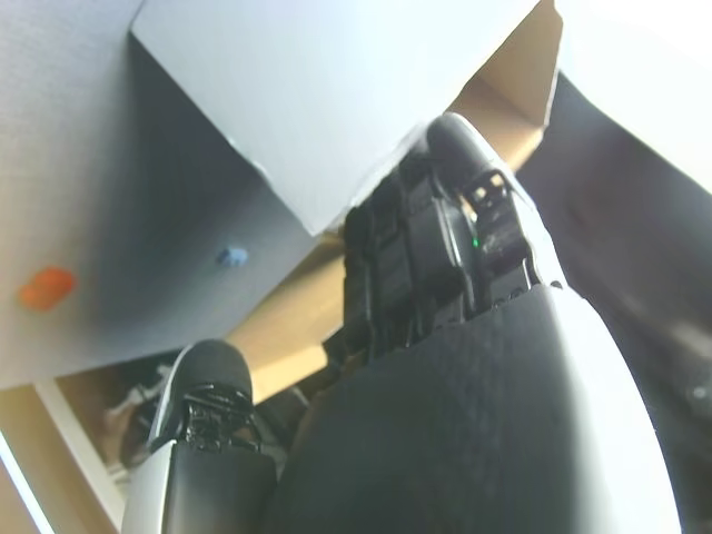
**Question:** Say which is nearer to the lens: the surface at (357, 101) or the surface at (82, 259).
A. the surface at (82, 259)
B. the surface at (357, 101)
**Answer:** B.

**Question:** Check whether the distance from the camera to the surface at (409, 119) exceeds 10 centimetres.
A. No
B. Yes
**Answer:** B.

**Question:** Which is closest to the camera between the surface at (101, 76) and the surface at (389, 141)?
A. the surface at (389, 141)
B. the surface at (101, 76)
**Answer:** A.

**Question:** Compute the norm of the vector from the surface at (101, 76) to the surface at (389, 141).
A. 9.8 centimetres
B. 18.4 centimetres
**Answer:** B.

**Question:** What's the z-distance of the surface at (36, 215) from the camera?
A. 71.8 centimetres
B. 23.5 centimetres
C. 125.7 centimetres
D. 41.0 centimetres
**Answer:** B.

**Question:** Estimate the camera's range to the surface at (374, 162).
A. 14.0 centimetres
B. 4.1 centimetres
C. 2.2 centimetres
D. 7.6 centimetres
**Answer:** A.

